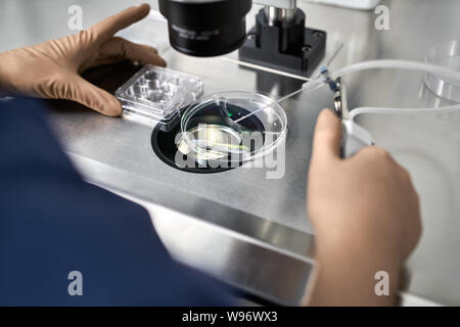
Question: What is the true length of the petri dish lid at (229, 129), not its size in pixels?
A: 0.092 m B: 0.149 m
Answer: A

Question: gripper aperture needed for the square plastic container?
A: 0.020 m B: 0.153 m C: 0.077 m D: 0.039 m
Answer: C

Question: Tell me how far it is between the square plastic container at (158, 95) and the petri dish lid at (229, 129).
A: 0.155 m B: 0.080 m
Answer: B

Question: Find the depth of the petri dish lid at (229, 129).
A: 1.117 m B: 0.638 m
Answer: B

